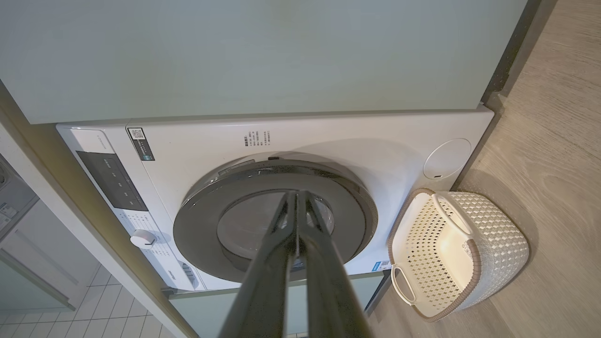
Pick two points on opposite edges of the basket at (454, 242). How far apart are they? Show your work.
True size ≈ 31.1 cm
Edges: (400, 297), (493, 204)
Size in pixels = √((493 - 400)² + (297 - 204)²) = 132 px
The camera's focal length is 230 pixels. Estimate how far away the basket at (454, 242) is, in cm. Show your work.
Distance from the camera = focal length · true size / size in pixels = 230 · 31.1 / 132 = 54.2 cm
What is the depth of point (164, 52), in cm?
29.6
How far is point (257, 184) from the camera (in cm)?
42.7
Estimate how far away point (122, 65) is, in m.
0.295
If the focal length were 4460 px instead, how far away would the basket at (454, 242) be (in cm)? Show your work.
Distance from the camera = focal length · true size / size in pixels = 4460 · 31.1 / 132 = 1050.8 cm
